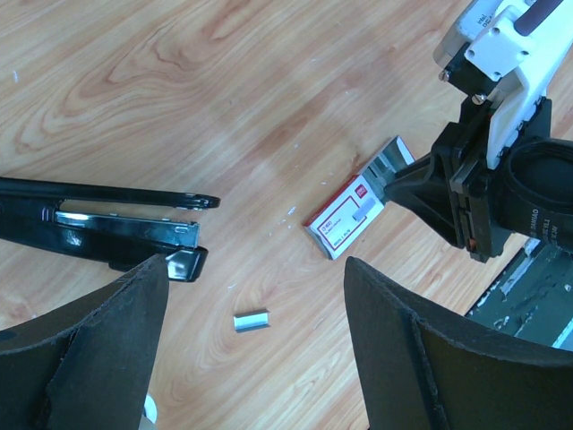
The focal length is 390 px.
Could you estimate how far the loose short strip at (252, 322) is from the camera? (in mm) 314
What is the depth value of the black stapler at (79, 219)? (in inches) 9.4
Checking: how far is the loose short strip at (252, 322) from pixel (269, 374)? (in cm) 5.0
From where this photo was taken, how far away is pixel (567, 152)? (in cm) 20.9
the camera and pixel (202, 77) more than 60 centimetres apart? No.
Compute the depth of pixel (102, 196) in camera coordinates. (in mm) 259
